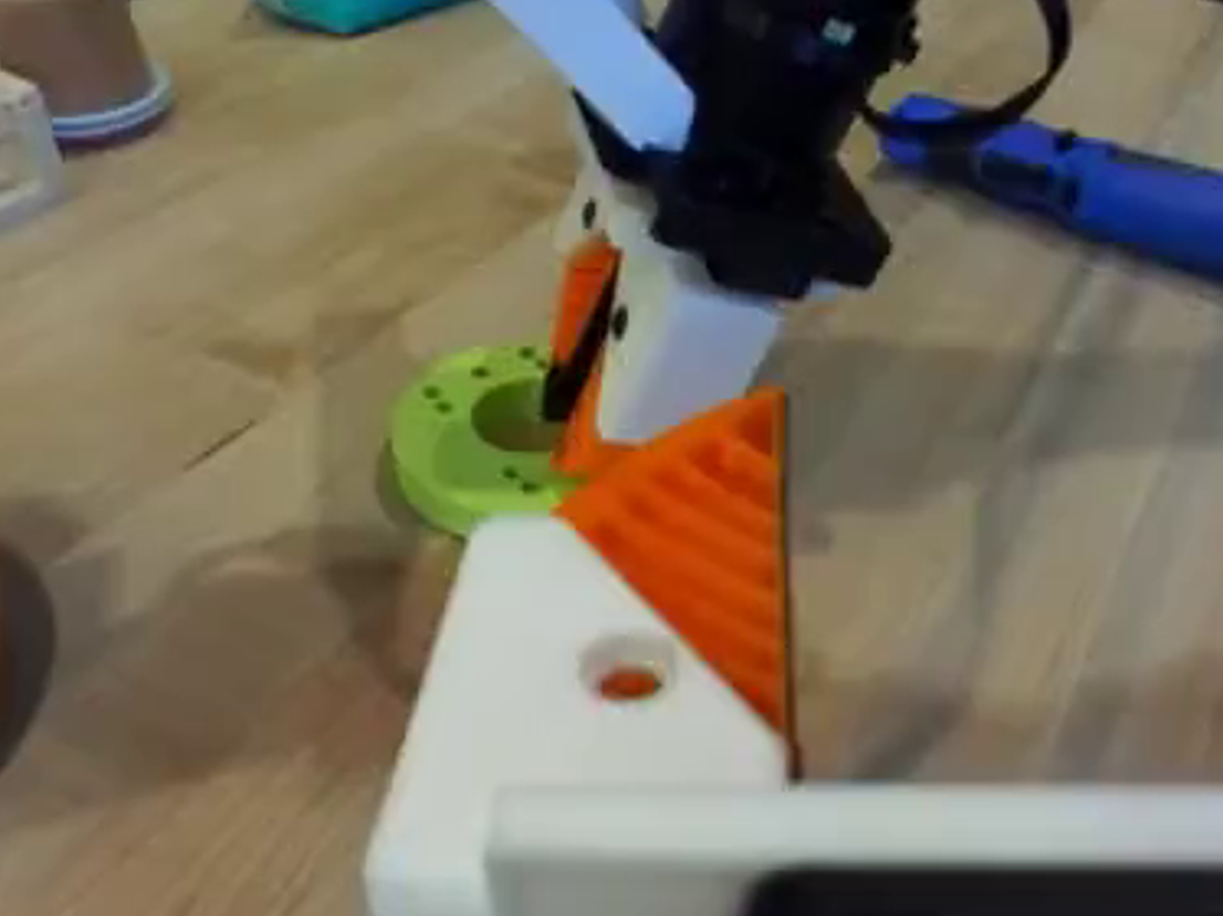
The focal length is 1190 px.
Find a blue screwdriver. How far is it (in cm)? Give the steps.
Location: (1195, 217)
Edge pixels: (1110, 239), (1135, 151)
Span in the image = √((1135 - 1110)² + (239 - 151)²) = 91 px
True span ≈ 4.2 cm
Distance = focal length × true span / span in the image = 1190 × 4.2 / 91 = 54.9 cm
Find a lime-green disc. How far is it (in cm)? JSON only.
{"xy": [475, 440], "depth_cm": 38.6}
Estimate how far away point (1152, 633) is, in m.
0.381
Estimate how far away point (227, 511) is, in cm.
37.5
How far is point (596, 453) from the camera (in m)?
0.337
